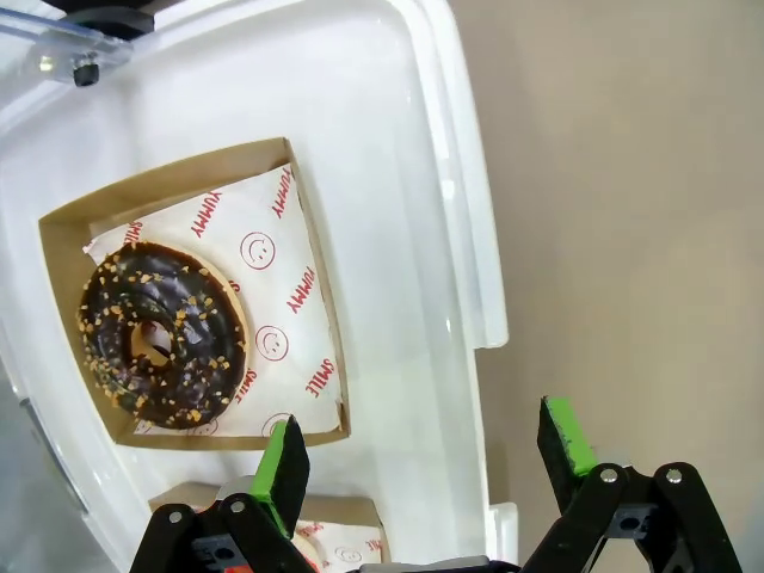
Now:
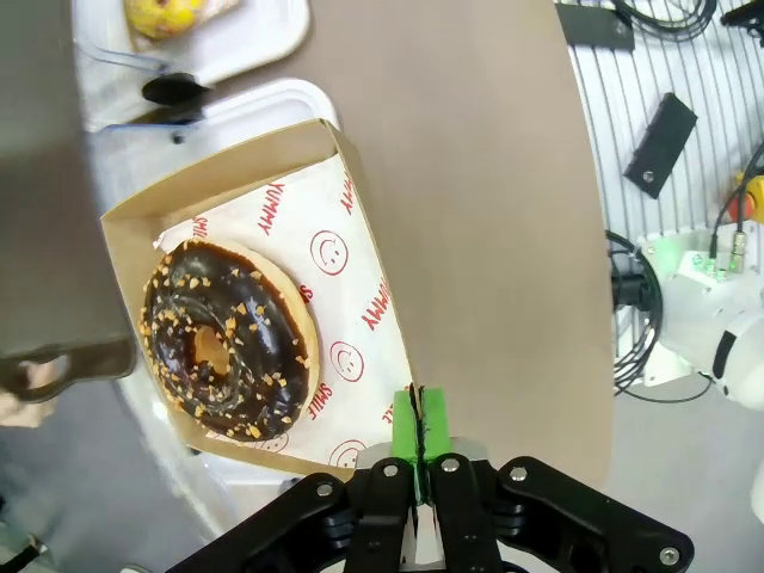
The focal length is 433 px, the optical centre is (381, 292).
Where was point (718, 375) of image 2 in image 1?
out of view
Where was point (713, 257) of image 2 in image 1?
out of view
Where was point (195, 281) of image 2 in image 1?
moved
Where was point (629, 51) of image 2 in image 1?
out of view
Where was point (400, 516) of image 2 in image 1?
on the gripper
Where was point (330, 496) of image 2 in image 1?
on the gripper
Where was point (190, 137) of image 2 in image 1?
[115, 80]
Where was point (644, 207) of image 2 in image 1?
out of view
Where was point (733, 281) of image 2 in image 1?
out of view
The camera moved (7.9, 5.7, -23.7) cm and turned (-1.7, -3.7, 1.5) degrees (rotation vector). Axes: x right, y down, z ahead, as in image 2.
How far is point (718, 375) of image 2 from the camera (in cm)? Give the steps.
Match in image 1: out of view, so can't triangulate
Depth by eye ≈ 39.5 cm
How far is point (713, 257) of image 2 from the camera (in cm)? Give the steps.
Match in image 1: out of view, so can't triangulate
Depth by eye ≈ 48.3 cm
